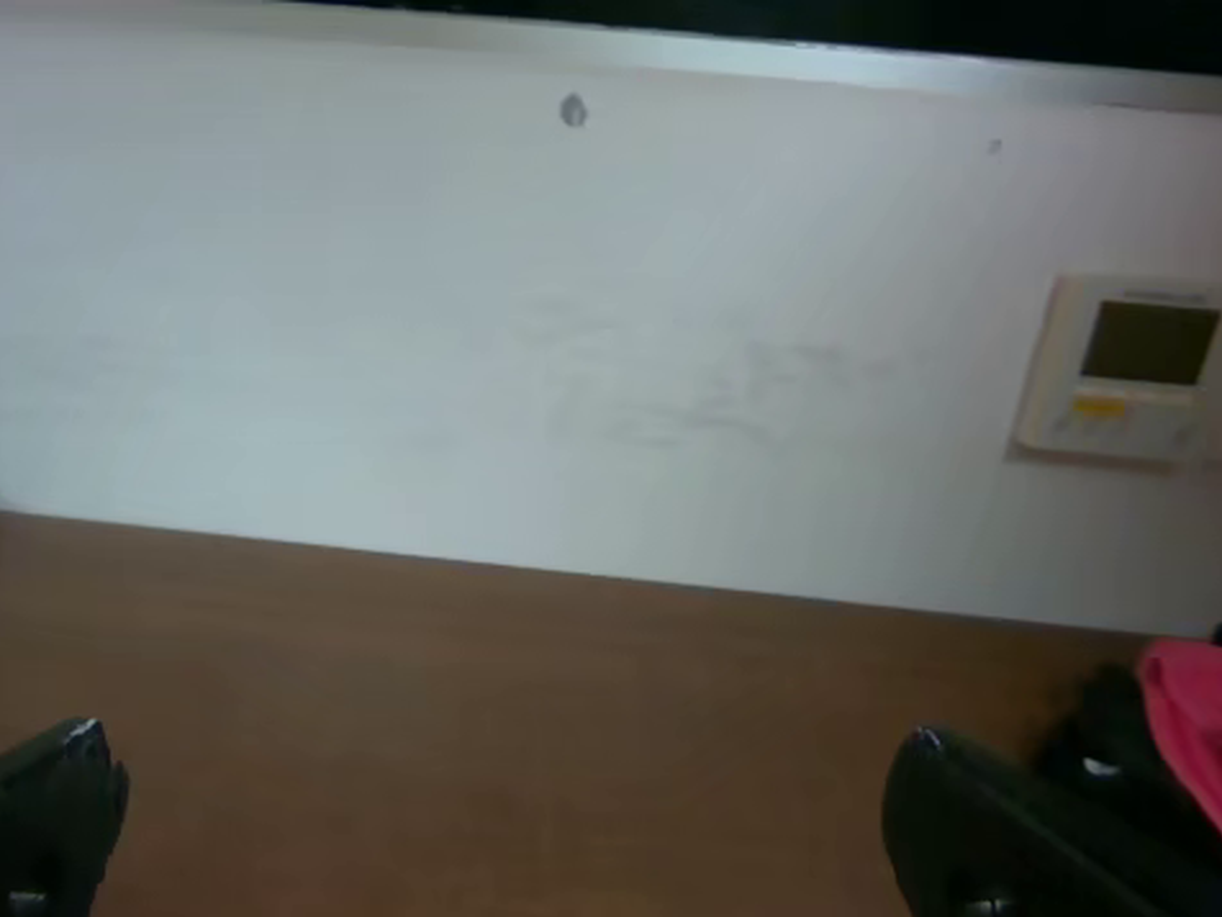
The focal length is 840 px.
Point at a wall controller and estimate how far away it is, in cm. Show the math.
Pixel: (1143, 360)
Edges: (1170, 463), (1185, 284)
Apparent size = sqrt((1185 - 1170)**2 + (463 - 284)**2) = 180 px
Real size ~ 12.7 cm
Distance from the camera = focal length * real size / apparent size = 840 * 12.7 / 180 = 59.3 cm
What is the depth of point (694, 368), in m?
0.601
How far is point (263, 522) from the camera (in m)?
0.664
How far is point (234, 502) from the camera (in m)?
0.660
